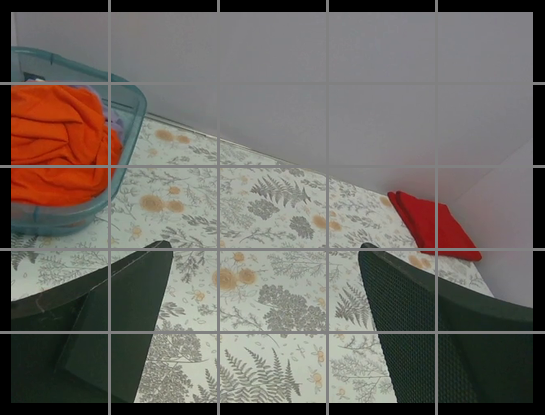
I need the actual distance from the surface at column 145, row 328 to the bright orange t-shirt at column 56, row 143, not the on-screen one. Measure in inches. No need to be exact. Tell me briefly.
It comes to 18 inches.

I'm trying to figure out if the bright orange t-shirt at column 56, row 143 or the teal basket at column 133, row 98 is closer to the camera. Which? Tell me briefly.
The bright orange t-shirt, by the look of it.

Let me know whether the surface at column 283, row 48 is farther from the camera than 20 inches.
yes

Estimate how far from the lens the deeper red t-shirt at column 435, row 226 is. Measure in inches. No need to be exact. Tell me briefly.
Maybe 35 inches.

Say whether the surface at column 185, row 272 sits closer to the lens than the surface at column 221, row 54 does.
yes

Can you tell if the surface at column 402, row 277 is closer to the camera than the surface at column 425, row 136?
yes

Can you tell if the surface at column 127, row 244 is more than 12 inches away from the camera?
yes

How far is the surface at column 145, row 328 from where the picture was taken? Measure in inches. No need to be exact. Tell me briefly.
That's 5 inches.

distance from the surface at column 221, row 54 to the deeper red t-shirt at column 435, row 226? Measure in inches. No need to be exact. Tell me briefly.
About 28 inches, straight-line.

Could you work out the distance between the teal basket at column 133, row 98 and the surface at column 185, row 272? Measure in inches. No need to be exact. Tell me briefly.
14 inches

